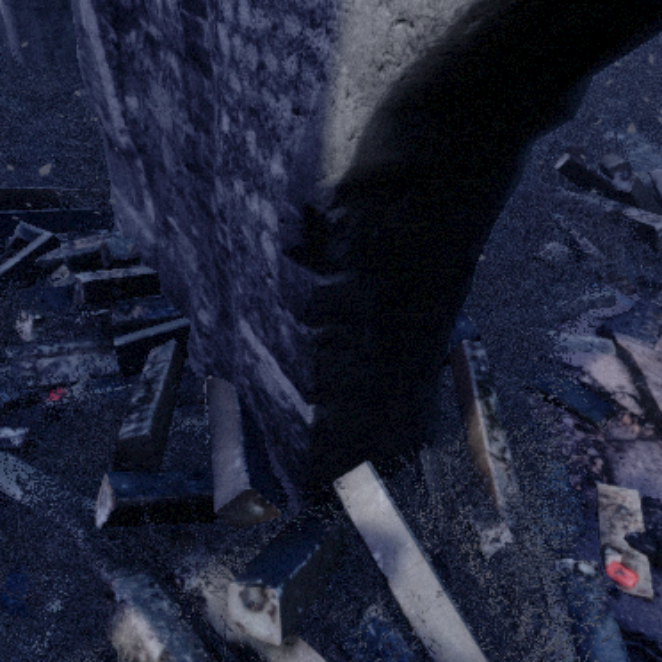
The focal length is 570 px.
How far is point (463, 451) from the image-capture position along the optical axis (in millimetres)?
3283

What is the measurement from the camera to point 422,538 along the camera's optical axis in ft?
9.03

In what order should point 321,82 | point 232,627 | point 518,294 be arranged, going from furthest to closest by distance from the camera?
point 518,294 → point 232,627 → point 321,82

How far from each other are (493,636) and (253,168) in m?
2.21

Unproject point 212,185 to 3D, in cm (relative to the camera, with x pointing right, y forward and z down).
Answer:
(-56, 269, -67)

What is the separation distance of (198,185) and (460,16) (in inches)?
76.0

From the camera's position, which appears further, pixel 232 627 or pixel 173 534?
pixel 173 534

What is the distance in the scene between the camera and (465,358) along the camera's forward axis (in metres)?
3.43

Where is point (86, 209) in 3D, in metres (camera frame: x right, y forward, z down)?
(-2.17, 4.98, -1.06)

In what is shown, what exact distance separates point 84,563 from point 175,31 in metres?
2.36

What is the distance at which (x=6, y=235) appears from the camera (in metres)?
4.41

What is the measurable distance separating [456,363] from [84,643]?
2.46 meters

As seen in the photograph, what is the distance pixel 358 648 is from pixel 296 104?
6.79ft

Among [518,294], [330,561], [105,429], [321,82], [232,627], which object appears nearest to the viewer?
[321,82]

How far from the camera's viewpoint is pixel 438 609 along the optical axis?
7.79 feet

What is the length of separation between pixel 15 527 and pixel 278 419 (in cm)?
146

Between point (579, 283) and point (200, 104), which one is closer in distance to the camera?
point (200, 104)

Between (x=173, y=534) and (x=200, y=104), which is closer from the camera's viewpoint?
(x=200, y=104)

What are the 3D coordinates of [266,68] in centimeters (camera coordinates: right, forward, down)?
(-21, 185, -82)

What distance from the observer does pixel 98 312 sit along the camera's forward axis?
4.24 m

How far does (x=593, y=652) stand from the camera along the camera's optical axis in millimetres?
2614

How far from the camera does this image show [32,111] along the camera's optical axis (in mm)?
7113

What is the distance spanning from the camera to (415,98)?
1.49 meters
